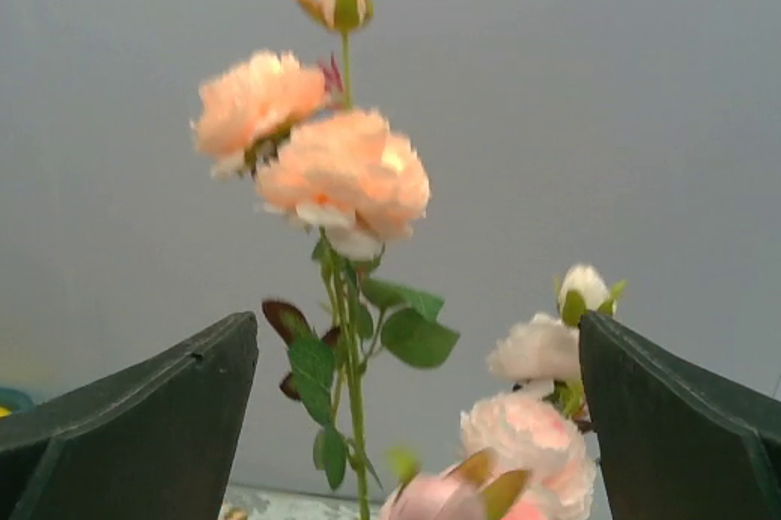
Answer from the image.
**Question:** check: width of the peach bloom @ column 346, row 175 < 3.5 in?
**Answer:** yep

